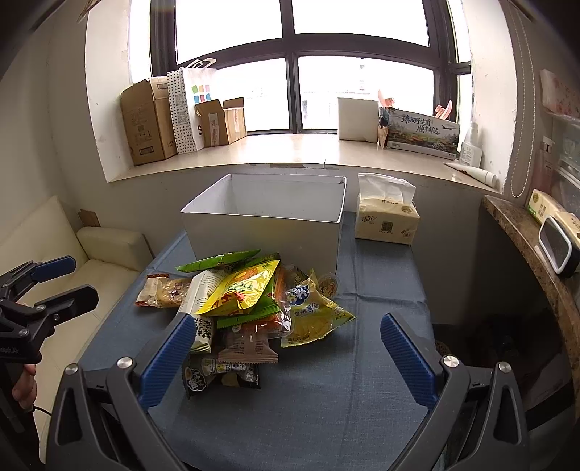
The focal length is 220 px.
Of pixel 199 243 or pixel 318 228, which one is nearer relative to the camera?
pixel 318 228

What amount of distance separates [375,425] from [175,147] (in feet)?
3.638

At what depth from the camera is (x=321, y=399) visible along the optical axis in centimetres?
22.6

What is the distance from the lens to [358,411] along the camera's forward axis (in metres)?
0.207

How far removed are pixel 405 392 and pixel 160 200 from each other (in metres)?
0.871

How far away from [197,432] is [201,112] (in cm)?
103.3

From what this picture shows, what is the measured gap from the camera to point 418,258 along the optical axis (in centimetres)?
60.7

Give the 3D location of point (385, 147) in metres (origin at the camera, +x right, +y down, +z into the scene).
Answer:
(0.368, -0.382, 0.700)

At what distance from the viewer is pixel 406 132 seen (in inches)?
25.34

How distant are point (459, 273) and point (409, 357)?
753mm

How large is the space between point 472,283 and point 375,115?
0.731 metres

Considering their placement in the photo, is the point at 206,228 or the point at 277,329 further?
the point at 206,228

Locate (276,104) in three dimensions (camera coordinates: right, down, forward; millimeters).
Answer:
(-47, -726, 938)

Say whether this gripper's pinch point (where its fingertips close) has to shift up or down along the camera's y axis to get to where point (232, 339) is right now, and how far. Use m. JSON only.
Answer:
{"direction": "down", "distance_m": 0.068}

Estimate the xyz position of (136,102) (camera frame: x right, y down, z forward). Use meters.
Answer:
(-0.647, -0.643, 0.642)

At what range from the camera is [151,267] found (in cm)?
44.6

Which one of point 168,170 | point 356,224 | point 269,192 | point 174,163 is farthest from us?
point 174,163

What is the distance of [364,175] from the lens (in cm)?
44.8

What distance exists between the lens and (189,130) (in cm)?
78.4

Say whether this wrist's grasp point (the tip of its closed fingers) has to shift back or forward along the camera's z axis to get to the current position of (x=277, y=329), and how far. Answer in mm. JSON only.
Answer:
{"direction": "forward", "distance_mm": 107}

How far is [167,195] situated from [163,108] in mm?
419

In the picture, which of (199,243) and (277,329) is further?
(199,243)

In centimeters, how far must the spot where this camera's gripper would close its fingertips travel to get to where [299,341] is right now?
17.1

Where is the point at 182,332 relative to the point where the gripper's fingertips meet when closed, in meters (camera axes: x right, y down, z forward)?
(-0.051, 0.003, -0.036)

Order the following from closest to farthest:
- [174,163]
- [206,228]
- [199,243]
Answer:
1. [206,228]
2. [199,243]
3. [174,163]

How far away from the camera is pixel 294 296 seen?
290 millimetres

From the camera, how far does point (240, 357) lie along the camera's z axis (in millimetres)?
238
